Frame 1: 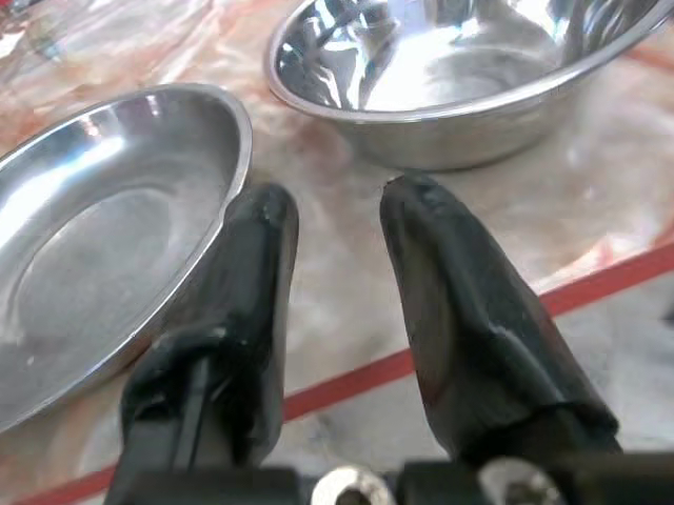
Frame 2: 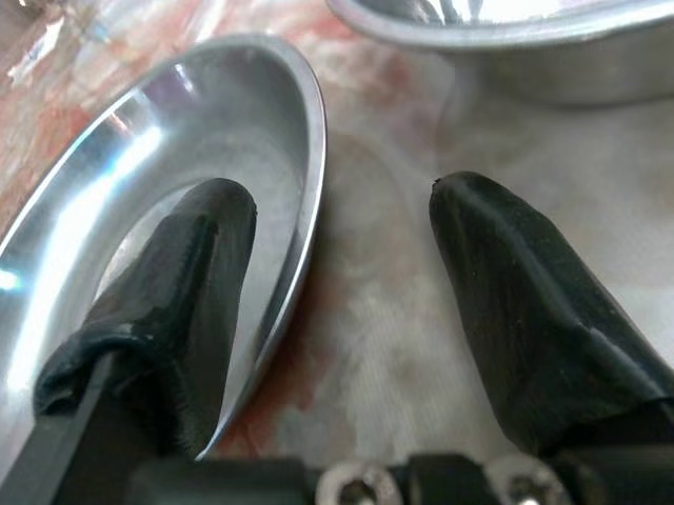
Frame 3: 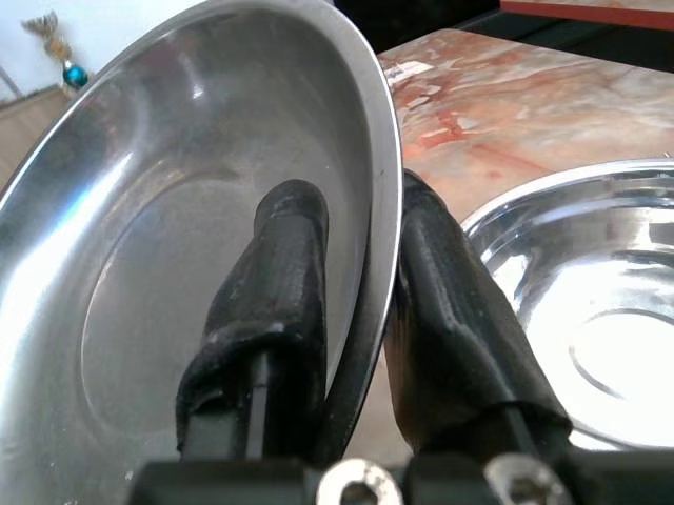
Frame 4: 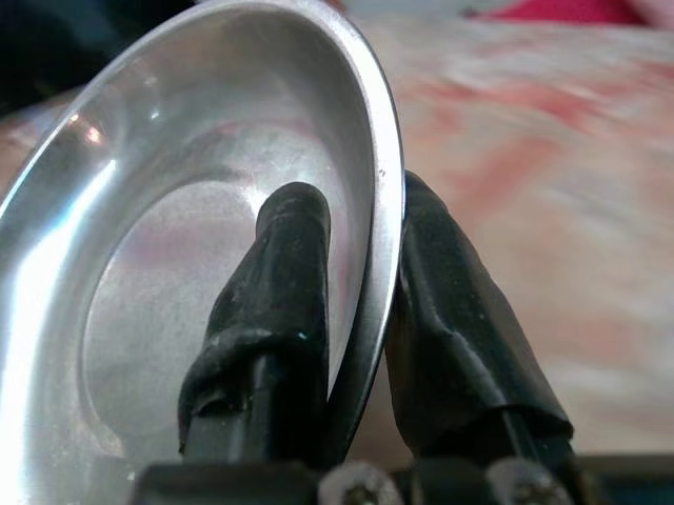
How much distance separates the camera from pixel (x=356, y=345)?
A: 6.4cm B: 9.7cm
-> A
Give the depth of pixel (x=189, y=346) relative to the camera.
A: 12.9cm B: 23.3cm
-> A
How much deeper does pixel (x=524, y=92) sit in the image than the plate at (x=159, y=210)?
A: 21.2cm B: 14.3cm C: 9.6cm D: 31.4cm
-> B
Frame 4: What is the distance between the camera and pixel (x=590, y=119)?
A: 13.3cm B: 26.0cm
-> B
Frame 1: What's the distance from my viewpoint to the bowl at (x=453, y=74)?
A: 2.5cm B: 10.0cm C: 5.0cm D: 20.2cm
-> D
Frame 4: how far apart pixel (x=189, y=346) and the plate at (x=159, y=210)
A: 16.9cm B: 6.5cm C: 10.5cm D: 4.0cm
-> B
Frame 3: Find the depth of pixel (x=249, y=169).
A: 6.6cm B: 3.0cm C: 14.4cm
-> C
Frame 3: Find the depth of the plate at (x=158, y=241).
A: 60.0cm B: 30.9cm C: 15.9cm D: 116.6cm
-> C
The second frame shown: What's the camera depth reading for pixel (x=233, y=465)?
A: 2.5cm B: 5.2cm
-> B
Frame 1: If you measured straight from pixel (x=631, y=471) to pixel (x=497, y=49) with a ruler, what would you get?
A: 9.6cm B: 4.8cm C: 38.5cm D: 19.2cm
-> D
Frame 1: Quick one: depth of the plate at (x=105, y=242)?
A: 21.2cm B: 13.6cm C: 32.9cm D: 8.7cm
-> A
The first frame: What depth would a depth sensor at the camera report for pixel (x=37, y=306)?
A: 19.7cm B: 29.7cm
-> A
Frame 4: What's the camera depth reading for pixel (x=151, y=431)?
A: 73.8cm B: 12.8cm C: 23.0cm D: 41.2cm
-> B
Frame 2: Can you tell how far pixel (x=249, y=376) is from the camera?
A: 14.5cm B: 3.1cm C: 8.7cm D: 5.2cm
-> C
